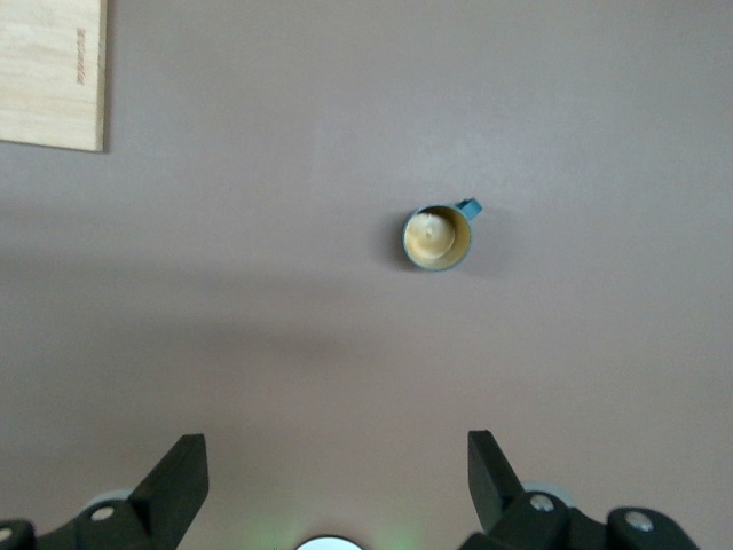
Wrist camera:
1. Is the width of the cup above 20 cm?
No
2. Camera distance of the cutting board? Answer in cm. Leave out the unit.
58.9
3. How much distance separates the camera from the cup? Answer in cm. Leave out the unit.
61.8
